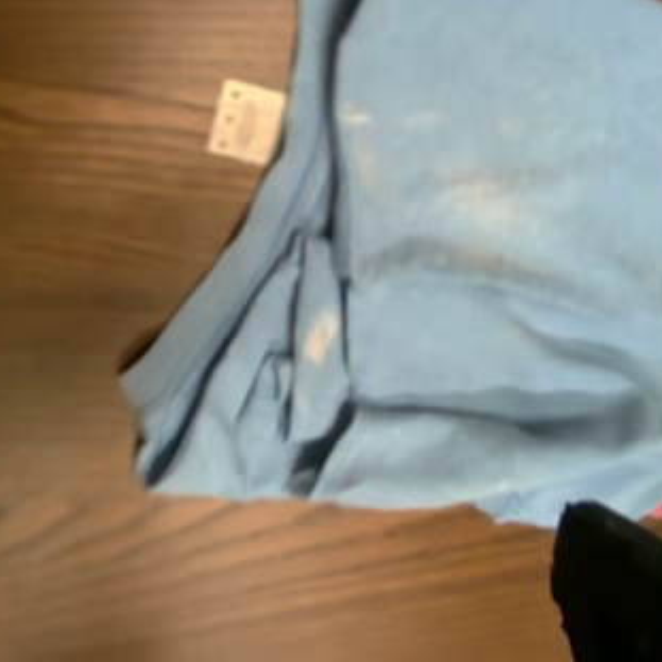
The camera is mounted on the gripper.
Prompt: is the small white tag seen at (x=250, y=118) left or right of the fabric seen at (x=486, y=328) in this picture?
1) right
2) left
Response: 2

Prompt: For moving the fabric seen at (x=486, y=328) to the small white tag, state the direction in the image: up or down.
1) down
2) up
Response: 2

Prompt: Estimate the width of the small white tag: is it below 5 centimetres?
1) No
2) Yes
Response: 2

